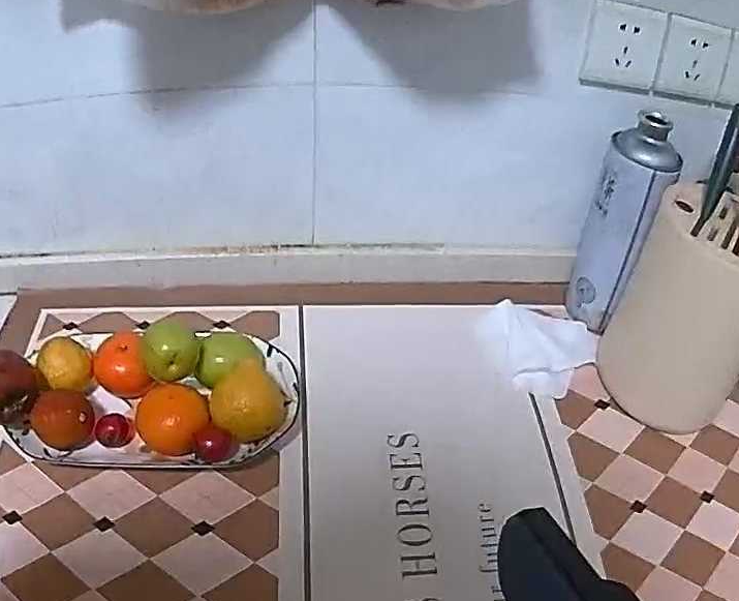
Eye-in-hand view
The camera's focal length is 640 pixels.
<question>Any idea how far the point at (284, 39) is from the point at (579, 192) in cm? Format: JSON</question>
<answer>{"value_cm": 35.9}</answer>
<question>is the point at (579, 192) nearer to camera compared to the point at (27, 534)
Format: JSON</question>
<answer>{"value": false}</answer>
<question>Could you estimate how far the point at (453, 191) is from the camera in cm? Format: JSON</question>
<answer>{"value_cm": 66.7}</answer>
